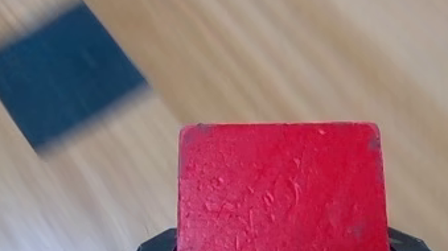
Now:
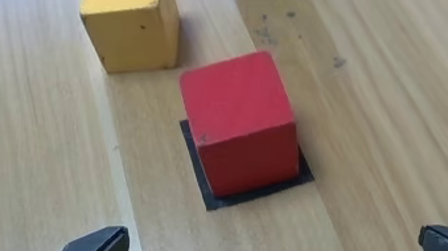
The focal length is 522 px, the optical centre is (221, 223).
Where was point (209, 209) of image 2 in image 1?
[40, 153]
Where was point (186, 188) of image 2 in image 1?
[4, 135]
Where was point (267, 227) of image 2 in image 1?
[115, 155]
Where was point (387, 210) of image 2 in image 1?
[241, 100]
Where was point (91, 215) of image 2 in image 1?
out of view
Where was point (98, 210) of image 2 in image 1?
out of view
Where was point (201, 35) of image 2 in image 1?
out of view
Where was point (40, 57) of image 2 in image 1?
out of view
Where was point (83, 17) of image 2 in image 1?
out of view
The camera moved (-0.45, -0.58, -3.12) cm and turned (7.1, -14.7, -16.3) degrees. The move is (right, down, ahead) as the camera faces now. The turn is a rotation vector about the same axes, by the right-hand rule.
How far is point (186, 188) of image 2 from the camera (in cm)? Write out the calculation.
In image 1: (4, 135)
Lens distortion: small
Corrected for the turn = (4, 135) rotated by (-7.1, 14.7, 16.3) degrees = (171, 169)
Shift in y = 169 - 188 = -19 px
Pixels from centre = 169 - 223 = -54 px
Depth = (focal length * move down - pixels from centre * move ahead) / shift = (522 * (-0.58) - (-54) * (-3.12)) / (-19) = (-302.76 - 168.48) / (-19) = -471.24 / (-19) = 24.8 cm
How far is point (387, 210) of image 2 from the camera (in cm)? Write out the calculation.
In image 1: (241, 100)
Lens distortion: small
Corrected for the turn = (241, 100) rotated by (-7.1, 14.7, 16.3) degrees = (402, 192)
Shift in y = 192 - 210 = -18 px
Pixels from centre = 192 - 223 = -31 px
Depth = (focal length * move down - pixels from centre * move ahead) / shift = (522 * (-0.58) - (-31) * (-3.12)) / (-18) = (-302.76 - 96.72) / (-18) = -399.48 / (-18) = 22.2 cm
